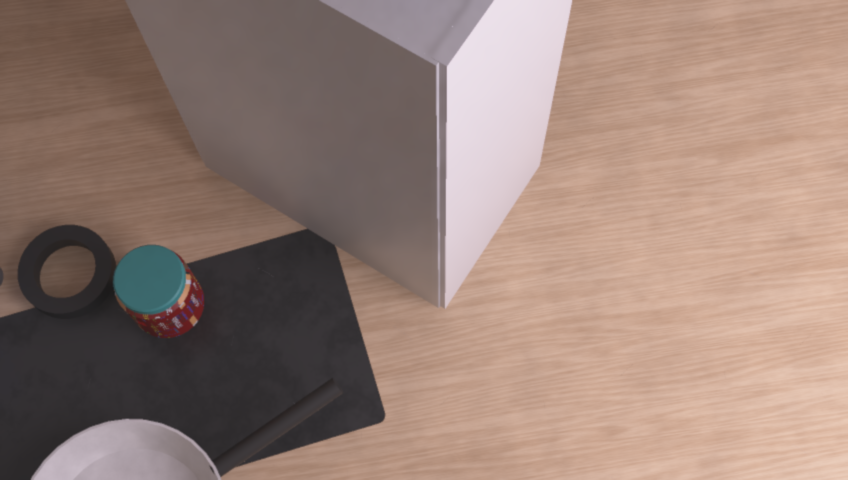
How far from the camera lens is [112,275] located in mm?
1410

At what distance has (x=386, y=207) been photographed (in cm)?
118.3

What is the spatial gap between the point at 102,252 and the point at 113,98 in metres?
0.227

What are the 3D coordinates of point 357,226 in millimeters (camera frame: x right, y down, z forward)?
(-76, -15, 1305)

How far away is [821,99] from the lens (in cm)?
149.5

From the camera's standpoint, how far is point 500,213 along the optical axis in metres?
1.394

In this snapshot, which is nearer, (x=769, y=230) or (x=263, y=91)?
(x=263, y=91)

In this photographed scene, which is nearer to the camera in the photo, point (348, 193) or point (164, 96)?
point (348, 193)

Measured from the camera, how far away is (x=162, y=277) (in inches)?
51.55

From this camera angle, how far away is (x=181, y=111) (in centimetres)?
132.1

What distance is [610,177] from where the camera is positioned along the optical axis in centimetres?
146.2

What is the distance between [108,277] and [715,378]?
0.747 m

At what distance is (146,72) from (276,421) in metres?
0.527

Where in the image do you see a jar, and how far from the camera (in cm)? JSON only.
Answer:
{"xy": [158, 291], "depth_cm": 130.4}

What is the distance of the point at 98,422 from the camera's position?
1362 millimetres

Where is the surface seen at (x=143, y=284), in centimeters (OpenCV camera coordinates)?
(-32.1, 5.1, 130.7)

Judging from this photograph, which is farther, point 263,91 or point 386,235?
point 386,235

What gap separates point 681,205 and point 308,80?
62.4 cm
